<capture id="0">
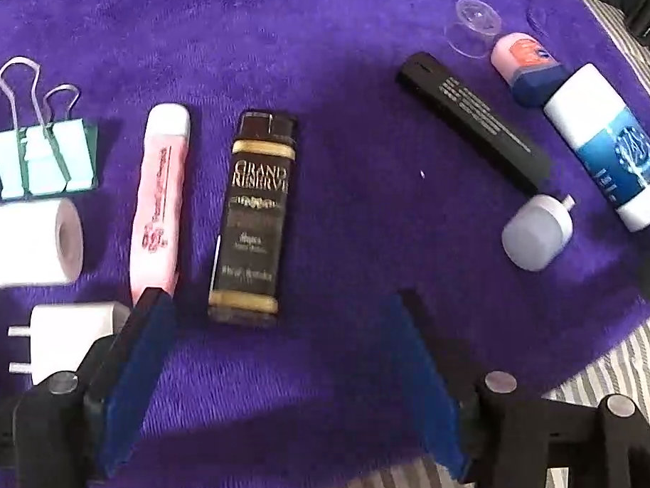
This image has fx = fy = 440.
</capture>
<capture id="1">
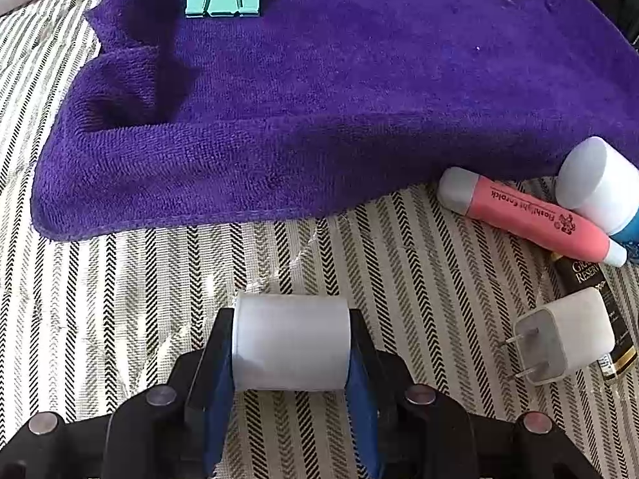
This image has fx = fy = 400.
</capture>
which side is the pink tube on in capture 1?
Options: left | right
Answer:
right
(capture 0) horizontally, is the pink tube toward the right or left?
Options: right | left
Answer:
left
